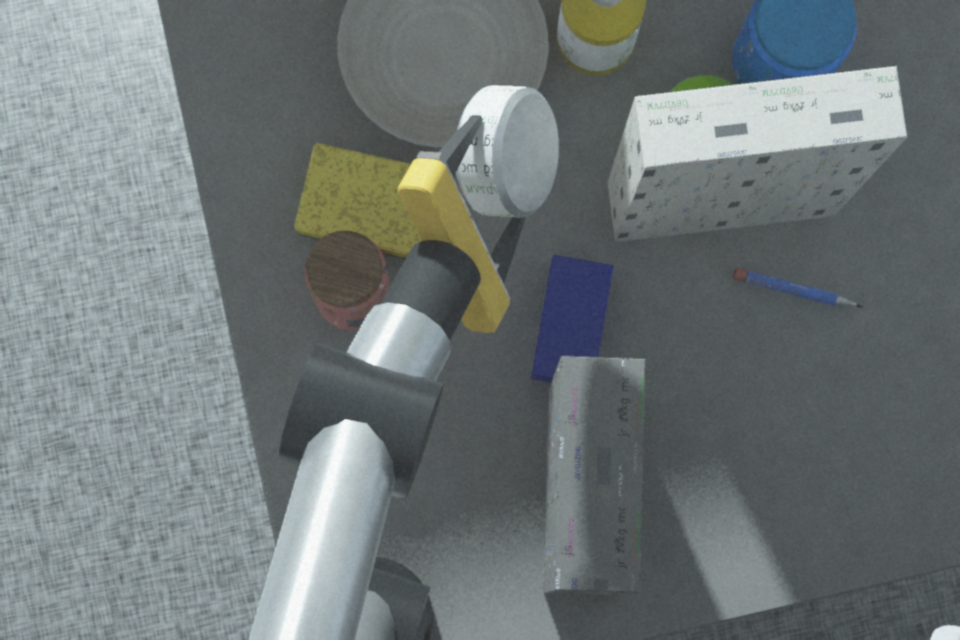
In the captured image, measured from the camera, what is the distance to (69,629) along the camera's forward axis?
236.8 centimetres

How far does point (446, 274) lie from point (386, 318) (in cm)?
5.1

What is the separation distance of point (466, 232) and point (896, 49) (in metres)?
0.588

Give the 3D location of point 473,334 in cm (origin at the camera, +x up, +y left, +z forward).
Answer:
(-1.2, 0.5, 170.2)

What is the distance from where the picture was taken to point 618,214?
5.433 feet

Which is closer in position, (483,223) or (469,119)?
(469,119)

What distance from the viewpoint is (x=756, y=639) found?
2371mm

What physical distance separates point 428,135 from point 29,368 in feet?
2.897

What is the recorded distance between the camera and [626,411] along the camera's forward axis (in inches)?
57.88

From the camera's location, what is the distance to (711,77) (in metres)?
1.680

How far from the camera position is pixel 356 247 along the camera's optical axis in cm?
157.8

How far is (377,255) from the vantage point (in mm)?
1577

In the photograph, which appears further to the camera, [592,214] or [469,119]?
[592,214]

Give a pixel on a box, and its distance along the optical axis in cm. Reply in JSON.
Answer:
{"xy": [595, 477], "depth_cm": 146.3}

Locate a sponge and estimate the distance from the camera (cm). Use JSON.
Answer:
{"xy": [356, 199], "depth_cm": 169.1}

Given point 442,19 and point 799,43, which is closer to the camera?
point 799,43

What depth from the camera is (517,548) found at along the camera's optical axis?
1.678 metres

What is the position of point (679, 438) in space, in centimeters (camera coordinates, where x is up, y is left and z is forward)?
(-9.7, -16.3, 169.1)

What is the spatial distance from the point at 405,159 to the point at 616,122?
17.8 cm
